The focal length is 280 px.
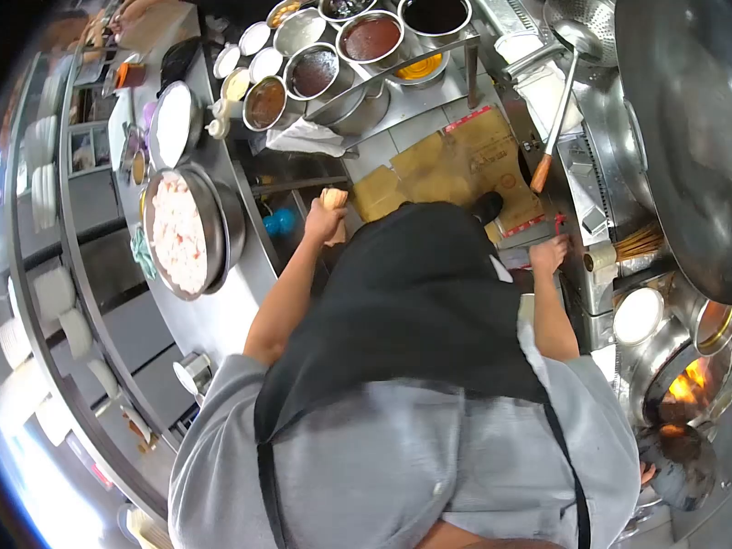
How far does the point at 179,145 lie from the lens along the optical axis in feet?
2.15

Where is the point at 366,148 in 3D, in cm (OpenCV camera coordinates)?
(-0.9, -66.9, 140.1)

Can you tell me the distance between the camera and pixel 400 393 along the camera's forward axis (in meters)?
0.18

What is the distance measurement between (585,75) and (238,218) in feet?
3.34

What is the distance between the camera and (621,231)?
1.685 feet

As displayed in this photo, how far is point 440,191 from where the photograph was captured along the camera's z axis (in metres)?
1.33

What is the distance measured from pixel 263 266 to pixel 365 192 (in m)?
0.84

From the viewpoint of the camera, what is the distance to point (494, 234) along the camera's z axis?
1.31m

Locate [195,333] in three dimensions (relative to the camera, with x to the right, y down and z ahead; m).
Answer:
(-0.838, 0.277, 1.164)

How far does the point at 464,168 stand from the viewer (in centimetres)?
126.6

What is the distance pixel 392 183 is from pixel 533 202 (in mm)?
735

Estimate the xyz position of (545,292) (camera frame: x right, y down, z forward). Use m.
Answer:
(0.384, 0.038, 0.519)

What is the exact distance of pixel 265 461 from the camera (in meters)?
0.14

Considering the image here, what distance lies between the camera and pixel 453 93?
97.8cm

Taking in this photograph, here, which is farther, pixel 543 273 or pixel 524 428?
pixel 543 273

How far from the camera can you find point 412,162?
133.9cm

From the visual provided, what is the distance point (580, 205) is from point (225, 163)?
1.00 metres

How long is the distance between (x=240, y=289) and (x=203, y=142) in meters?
0.59

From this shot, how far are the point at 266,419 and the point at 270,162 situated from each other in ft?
3.66
